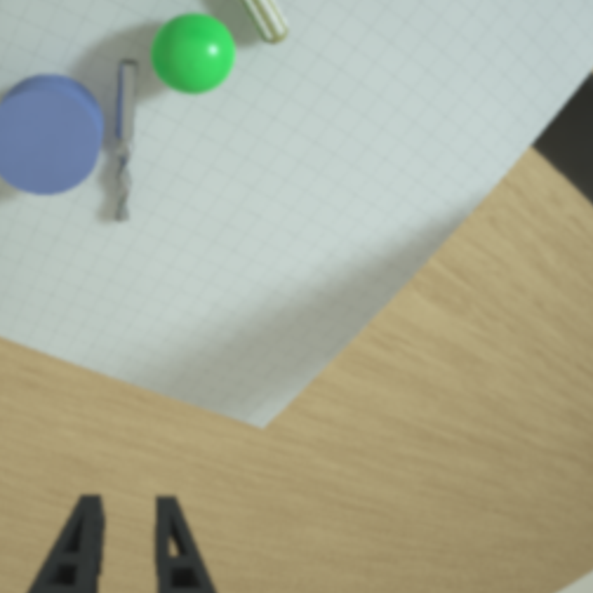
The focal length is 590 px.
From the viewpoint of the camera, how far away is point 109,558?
2.268m

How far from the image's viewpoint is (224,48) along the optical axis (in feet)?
0.871

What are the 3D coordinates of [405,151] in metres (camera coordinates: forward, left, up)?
(0.364, -0.071, 0.091)

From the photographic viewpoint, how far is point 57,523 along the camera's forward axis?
6.637 feet

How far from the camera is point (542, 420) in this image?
215.1 centimetres

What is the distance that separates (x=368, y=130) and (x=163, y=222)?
0.459ft

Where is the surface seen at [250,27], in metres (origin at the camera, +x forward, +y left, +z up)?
(0.295, 0.020, 0.145)

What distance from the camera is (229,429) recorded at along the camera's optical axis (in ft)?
5.915

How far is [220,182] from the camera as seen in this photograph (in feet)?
1.155

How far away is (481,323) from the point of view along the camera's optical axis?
1.712 metres

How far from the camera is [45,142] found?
28.2cm
